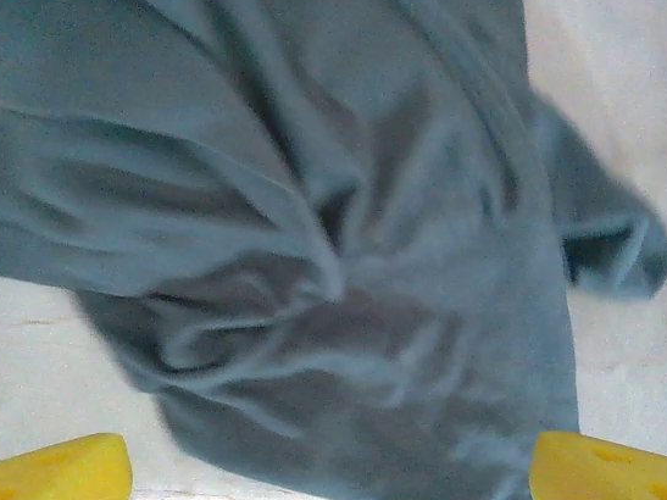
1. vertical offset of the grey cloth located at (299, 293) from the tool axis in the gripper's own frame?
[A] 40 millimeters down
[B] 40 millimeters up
[A]
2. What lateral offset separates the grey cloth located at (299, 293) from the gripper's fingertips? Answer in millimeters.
14 millimeters to the left
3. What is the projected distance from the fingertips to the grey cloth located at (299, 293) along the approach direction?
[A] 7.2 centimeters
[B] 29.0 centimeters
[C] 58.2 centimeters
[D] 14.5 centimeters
[D]
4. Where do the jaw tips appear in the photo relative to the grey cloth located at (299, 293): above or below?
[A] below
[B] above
[A]
